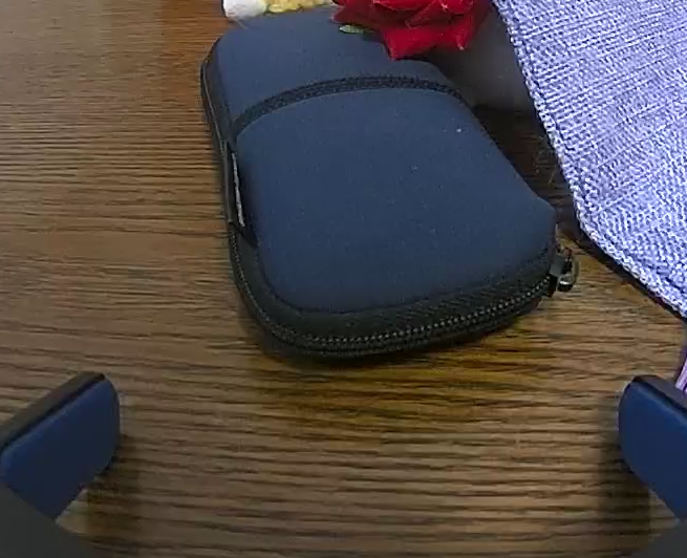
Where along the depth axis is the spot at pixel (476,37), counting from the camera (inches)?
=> I'd estimate 8.4 inches.
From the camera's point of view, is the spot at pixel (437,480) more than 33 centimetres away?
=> No.
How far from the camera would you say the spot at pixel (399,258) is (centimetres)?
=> Estimated at 15.7 centimetres.
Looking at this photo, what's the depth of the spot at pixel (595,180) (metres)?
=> 0.191 metres or so.
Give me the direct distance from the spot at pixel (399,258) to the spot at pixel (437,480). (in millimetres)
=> The distance is about 45 millimetres.
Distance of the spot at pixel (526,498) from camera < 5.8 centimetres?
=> No.
